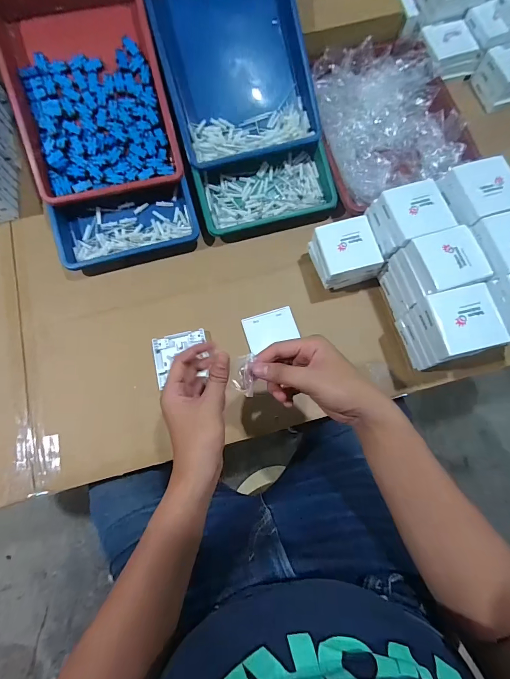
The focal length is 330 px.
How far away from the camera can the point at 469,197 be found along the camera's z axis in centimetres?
45.1

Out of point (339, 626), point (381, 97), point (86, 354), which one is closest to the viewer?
point (339, 626)

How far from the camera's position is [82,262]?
56.7 centimetres

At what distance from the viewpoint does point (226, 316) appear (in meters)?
0.631

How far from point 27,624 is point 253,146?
1.535 metres

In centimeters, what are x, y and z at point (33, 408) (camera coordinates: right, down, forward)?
(-35.6, 11.2, 52.8)

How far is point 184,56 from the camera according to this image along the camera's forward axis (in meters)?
0.551

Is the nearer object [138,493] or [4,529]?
[138,493]

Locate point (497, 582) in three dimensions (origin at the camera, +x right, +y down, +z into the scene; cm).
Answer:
(22.2, 22.3, 30.2)

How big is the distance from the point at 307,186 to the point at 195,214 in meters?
0.211

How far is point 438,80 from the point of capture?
625 mm

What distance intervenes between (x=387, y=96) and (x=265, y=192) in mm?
302

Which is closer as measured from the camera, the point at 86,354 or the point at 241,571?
the point at 241,571

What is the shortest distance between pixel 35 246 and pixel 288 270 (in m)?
0.463

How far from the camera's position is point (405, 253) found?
18.90 inches

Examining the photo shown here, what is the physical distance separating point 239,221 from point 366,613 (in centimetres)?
56.3

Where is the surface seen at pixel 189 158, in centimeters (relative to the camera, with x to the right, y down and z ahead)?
(-11.2, -30.9, 56.1)

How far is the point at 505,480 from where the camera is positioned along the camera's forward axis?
1203 mm

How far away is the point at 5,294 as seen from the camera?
0.578 metres

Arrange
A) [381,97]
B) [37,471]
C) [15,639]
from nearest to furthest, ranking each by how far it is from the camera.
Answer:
1. [37,471]
2. [381,97]
3. [15,639]

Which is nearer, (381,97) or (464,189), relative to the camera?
(464,189)

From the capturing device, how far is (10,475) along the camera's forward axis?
497mm

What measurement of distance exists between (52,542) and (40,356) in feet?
2.987
